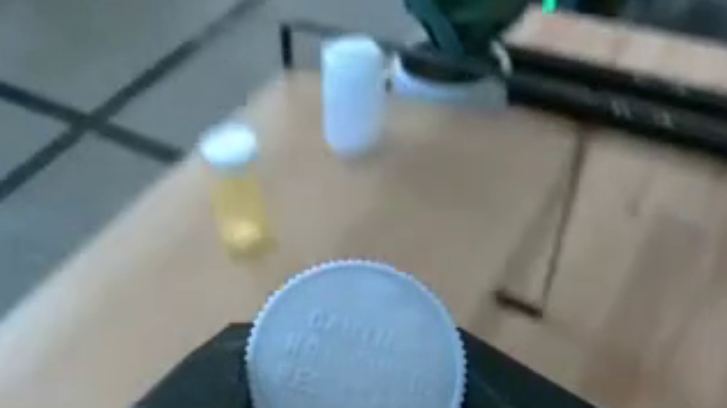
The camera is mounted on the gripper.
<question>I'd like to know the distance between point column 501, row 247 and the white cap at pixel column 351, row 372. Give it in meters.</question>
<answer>0.298 meters</answer>
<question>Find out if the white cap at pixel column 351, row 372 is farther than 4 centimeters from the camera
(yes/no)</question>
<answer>Yes</answer>
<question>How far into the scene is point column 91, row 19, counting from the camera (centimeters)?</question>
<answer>269.8 centimeters</answer>
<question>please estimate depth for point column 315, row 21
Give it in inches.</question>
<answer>103.4 inches</answer>
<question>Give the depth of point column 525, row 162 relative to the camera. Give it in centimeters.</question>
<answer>42.7 centimeters</answer>
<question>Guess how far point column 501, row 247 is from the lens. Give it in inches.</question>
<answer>14.9 inches</answer>
